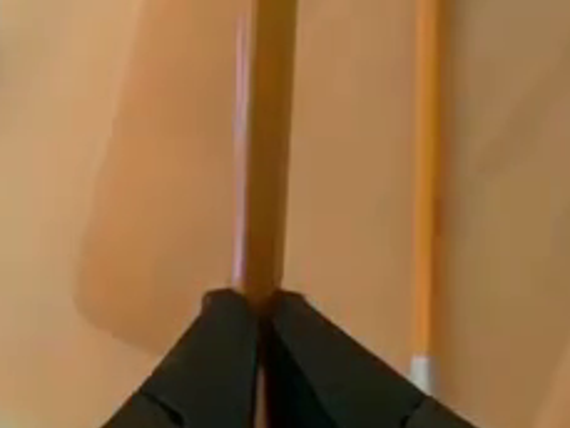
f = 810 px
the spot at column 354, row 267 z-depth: 26.6cm
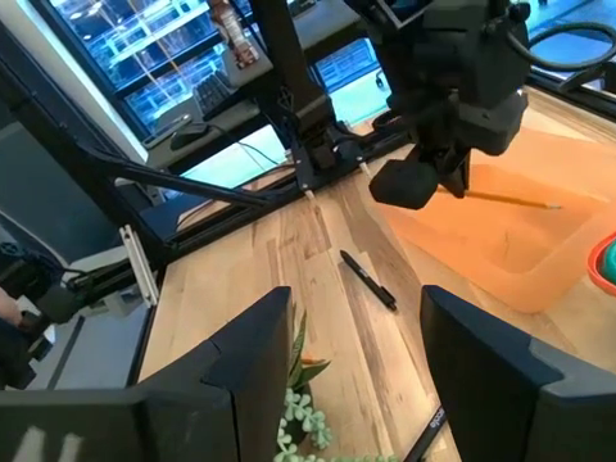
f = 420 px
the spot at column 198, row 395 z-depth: 5.5cm
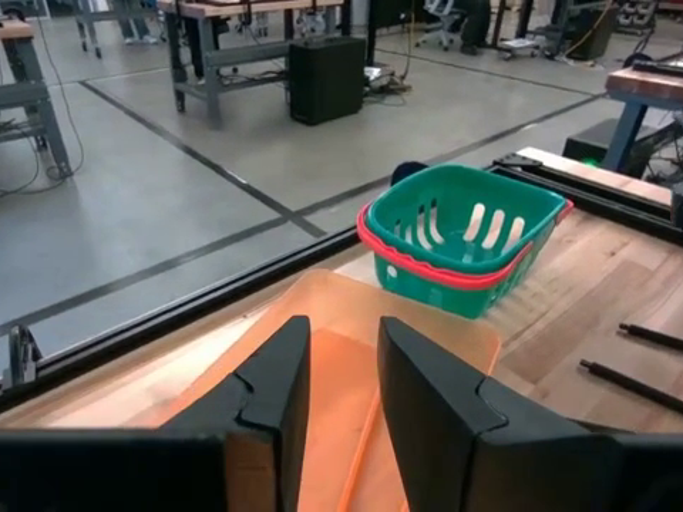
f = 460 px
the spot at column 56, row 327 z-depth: 167.6cm
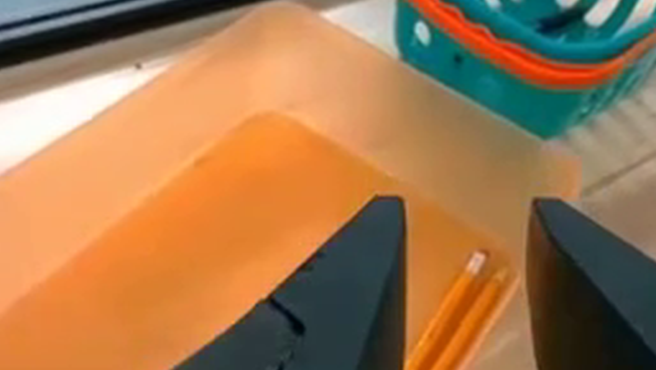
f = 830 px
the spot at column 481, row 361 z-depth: 38.6cm
